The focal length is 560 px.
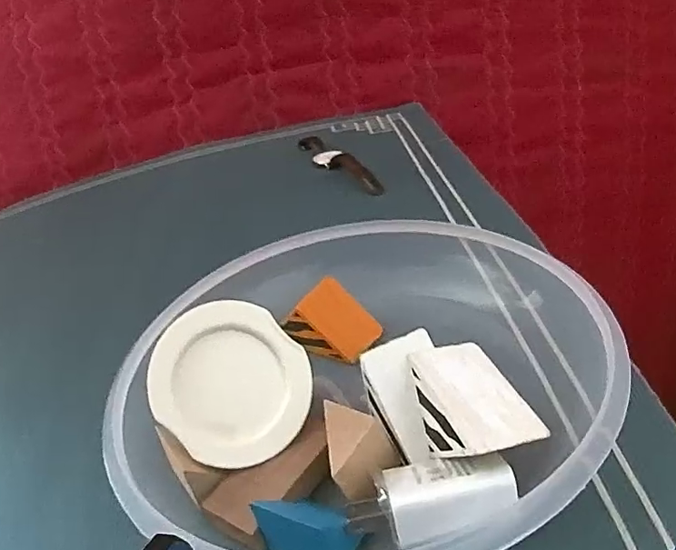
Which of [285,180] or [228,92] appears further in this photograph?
[228,92]

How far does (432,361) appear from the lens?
0.212 m

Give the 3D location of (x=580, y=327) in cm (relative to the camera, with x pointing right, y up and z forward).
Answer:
(11.3, -2.3, 24.4)

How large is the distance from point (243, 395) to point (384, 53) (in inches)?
22.04

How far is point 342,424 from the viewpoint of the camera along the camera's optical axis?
20.4 centimetres

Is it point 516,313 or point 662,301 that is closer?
point 516,313

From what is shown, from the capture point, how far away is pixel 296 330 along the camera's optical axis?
29.0 cm

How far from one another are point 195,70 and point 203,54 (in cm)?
2.3

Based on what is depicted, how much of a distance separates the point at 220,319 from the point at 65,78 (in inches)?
23.70

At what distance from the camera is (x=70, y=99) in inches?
26.19

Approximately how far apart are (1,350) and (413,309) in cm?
31.2

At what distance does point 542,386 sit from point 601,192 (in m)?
0.619

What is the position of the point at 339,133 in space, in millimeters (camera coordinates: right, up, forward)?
(-2, 163, 633)

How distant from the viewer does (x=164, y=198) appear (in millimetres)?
558

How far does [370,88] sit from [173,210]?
30.6 cm

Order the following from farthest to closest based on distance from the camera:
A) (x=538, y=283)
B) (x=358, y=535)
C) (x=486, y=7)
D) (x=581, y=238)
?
(x=581, y=238), (x=486, y=7), (x=538, y=283), (x=358, y=535)

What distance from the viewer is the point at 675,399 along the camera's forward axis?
3.187 ft

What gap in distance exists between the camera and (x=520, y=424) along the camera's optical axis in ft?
0.586

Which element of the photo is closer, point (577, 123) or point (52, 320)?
point (52, 320)

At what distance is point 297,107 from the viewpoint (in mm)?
695

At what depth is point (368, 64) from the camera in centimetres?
67.5

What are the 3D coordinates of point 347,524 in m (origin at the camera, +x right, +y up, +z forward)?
(0.002, -0.083, 0.176)

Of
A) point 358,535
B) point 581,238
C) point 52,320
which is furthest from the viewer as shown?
point 581,238
